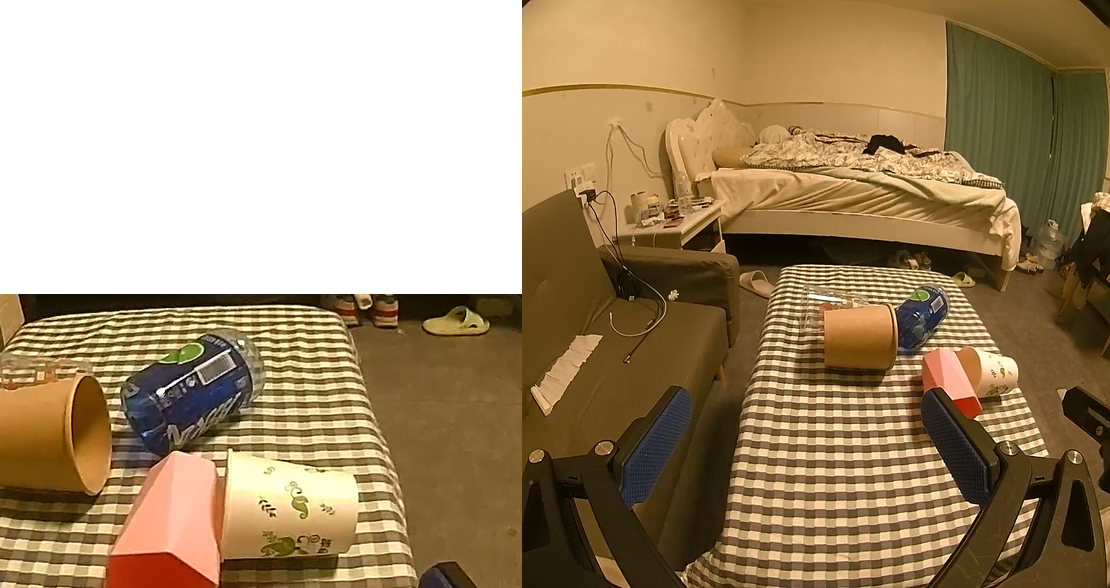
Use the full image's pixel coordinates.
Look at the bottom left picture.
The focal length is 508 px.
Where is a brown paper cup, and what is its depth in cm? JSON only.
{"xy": [41, 442], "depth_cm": 32.8}
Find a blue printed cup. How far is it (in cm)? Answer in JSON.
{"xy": [193, 388], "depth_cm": 38.6}
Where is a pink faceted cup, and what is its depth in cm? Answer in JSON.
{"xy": [168, 542], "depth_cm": 26.3}
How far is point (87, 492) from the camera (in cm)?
35.2
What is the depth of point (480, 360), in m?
1.386
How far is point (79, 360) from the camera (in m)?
0.526
